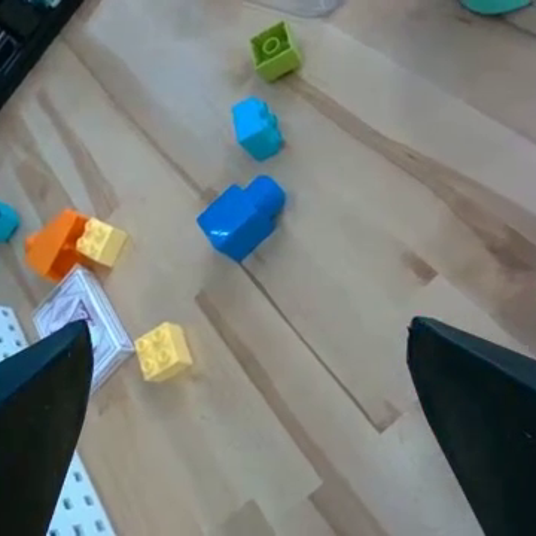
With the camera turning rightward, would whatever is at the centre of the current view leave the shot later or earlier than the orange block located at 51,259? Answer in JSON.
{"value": "later"}
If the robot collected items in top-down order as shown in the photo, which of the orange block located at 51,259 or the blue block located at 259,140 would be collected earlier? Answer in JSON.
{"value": "the blue block"}
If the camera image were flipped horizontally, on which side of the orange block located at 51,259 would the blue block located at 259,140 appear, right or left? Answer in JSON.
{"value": "left"}
